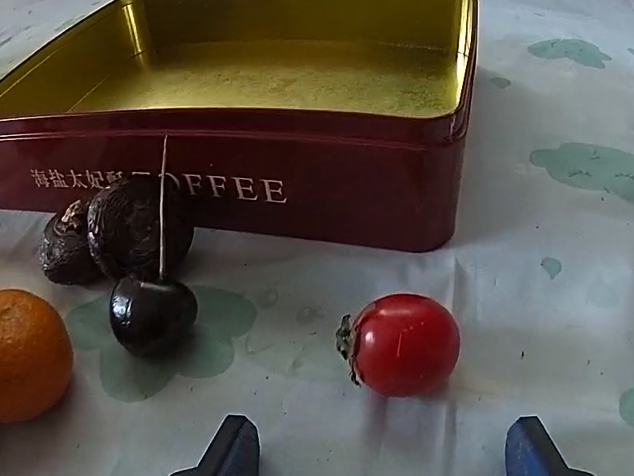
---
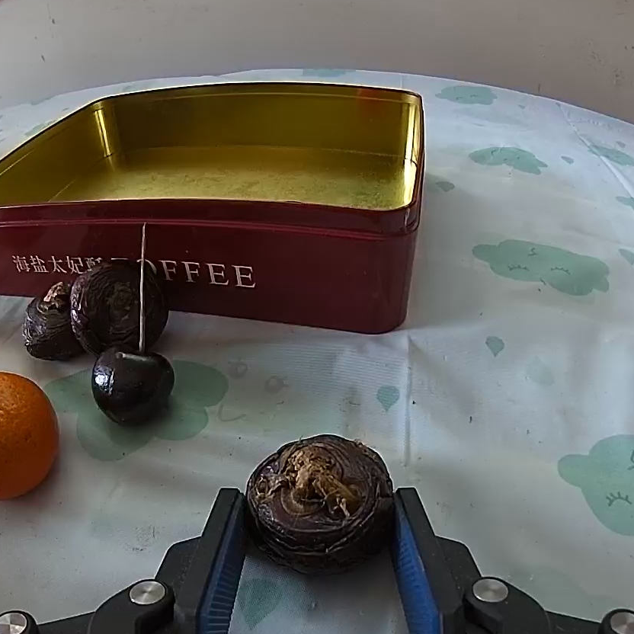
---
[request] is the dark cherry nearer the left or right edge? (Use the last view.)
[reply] Left.
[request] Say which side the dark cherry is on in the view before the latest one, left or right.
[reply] Left.
